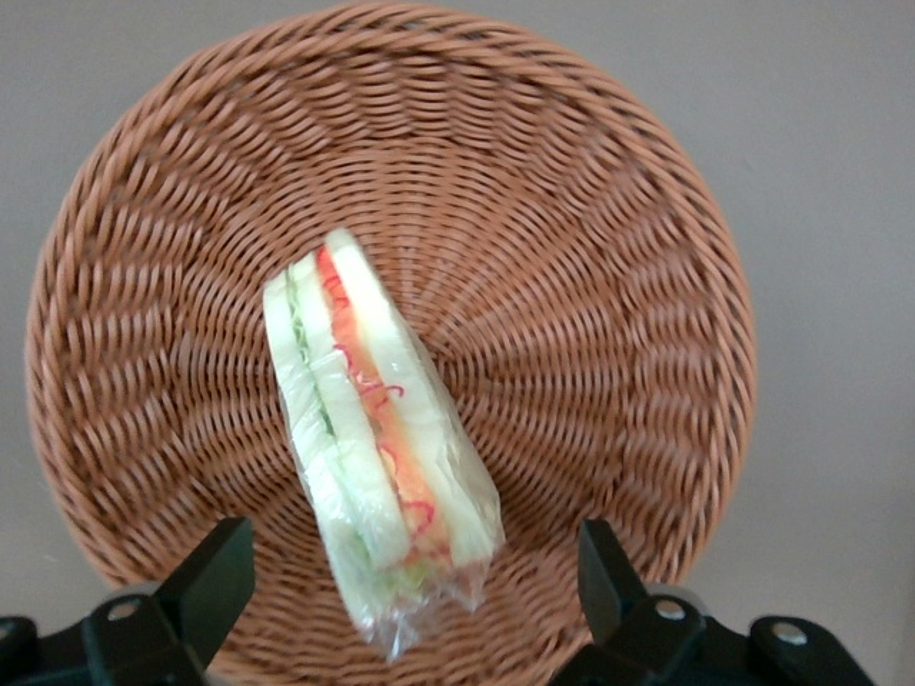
### What's the along-axis gap between the gripper tips and the sandwich at [376, 458]? No need to be exact.
16 millimeters

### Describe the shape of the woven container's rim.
The rim is round, close to a circle.

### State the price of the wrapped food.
The photo doesn't show a price, so I can't tell what it costs.

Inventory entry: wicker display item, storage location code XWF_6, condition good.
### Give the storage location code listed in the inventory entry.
XWF_6

### Which way, and how far, should the hand shift sideways to be centered on the sandwich at [376, 458]? No need to be exact.
left 15 millimeters

### Am I supposed to move up or down in my camera frame to point at the sandwich at [376, 458]?
up

### how far is the hand from the basket at [599, 257] at the finger tips
No need to be exact.
158 millimeters

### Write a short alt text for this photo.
A plastic-wrapped sandwich lies in a woven basket, with two black gripper fingers at the bottom edge.

